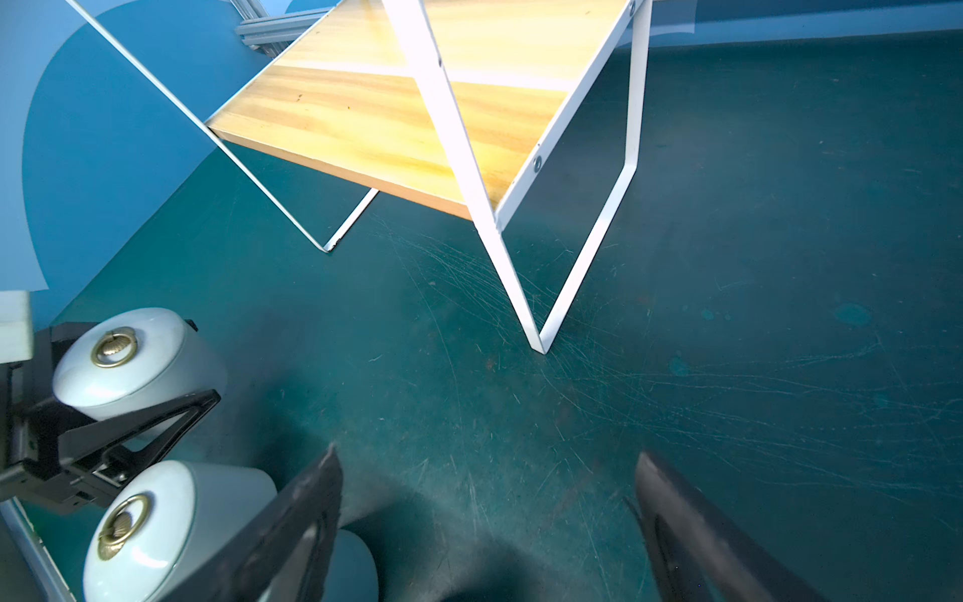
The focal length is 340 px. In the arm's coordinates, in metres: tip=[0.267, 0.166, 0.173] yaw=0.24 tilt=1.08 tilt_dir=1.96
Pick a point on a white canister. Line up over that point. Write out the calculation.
White canister: at (142, 360)
Where the gripper would land: (544, 513)
Offset right in the image ≈ -0.253 m
Offset up in the image ≈ 0.078 m
Image right, in the arm's axes = (cos(yaw), sin(yaw)) = (cos(0.24), sin(0.24)) = (0.971, 0.238)
Image up, in the arm's axes = (-sin(yaw), cos(yaw)) = (-0.238, 0.971)
Move = offset right × image right + offset up × image up = -0.253 × (0.971, 0.238) + 0.078 × (-0.238, 0.971) = (-0.264, 0.016) m
Target = tip + move = (0.267, 0.166) + (-0.264, 0.016) = (0.003, 0.182) m
Distance to move = √((-0.264)² + 0.016²) = 0.264 m
Lined up already (within 0.02 m)? 0.264 ≥ 0.02, so no
